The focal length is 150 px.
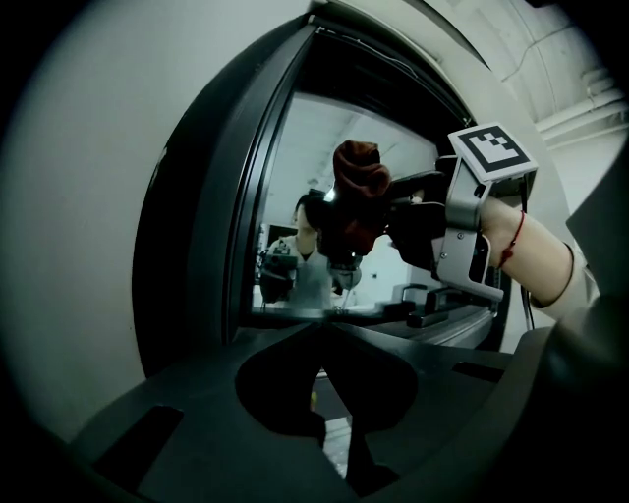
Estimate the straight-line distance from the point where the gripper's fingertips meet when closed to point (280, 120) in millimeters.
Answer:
337

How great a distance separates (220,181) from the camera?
0.097 metres

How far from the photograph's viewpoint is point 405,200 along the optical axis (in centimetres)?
13.5

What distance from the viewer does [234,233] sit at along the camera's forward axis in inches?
4.56

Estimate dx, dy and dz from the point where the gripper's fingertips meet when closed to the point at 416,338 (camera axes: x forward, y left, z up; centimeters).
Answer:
(7.8, -14.7, -8.4)

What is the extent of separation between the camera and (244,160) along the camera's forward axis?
10.5 centimetres

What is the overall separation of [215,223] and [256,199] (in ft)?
0.347

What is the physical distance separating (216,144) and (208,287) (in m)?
0.114

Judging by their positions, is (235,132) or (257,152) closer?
(235,132)

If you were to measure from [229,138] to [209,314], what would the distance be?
0.145 m

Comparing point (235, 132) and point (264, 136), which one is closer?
point (235, 132)

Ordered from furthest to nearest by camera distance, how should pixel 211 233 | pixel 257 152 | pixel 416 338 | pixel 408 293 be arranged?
pixel 408 293, pixel 416 338, pixel 257 152, pixel 211 233

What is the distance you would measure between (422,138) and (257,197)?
2.657 feet

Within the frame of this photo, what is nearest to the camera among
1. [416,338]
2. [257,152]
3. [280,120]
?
[257,152]

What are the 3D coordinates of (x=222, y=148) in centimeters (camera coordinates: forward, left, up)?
(9.5, 7.7, 8.4)

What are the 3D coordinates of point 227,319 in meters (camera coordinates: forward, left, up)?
(0.117, 0.082, -0.063)

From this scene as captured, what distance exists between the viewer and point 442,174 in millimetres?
104

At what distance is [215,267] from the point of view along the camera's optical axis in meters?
0.097

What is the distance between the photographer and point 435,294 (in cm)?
22.6

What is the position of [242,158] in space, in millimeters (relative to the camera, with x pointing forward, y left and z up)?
(104, 62, 76)

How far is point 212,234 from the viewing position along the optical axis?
9.6 cm

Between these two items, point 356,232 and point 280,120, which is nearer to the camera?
point 356,232

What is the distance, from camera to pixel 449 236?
0.106 m

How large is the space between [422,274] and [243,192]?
779mm

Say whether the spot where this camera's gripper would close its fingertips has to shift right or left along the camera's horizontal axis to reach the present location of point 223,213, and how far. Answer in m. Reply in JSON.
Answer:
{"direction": "left", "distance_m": 0.078}

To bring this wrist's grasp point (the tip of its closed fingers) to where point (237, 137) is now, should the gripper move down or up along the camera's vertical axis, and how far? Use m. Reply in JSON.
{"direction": "up", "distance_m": 0.151}

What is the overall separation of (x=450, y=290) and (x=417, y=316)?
113 mm
